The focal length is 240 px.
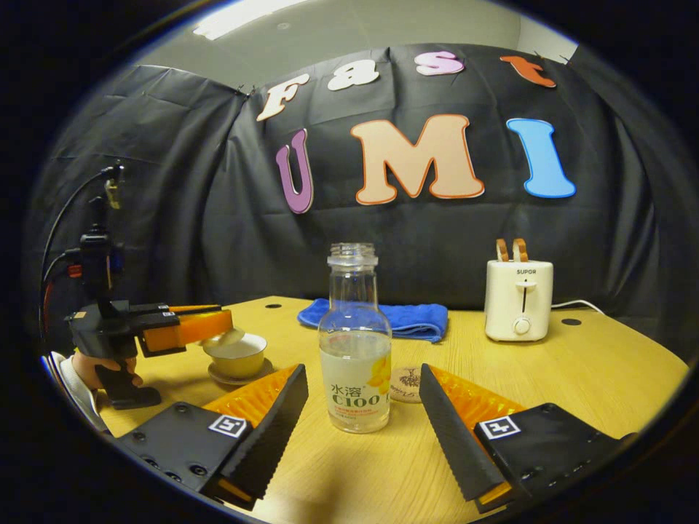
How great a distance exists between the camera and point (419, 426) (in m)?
0.15

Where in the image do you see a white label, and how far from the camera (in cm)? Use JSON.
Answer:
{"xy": [354, 381], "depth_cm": 14.3}

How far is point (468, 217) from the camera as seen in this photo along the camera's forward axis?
543mm

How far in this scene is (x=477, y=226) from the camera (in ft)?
1.75

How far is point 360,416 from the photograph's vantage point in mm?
146

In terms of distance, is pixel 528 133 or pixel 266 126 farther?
pixel 266 126

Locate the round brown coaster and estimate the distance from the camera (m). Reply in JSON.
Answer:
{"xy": [406, 384], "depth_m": 0.226}

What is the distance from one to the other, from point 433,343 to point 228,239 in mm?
785

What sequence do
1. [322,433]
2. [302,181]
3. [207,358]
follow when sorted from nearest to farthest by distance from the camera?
[322,433] < [207,358] < [302,181]

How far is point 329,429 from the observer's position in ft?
0.53

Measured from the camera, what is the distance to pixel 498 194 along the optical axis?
49.6 cm

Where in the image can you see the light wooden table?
[595, 371]

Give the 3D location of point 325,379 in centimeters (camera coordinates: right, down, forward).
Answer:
(-2.0, 10.2, 15.6)

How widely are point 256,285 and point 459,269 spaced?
720mm

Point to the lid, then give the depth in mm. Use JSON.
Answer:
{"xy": [229, 338], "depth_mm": 258}

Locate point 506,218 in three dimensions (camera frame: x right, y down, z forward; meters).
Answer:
(0.403, -0.132, 0.493)

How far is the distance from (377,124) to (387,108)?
0.282 feet

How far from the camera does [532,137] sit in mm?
410

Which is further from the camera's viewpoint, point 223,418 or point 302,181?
point 302,181

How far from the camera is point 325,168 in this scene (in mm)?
745

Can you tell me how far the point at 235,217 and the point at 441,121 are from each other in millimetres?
811
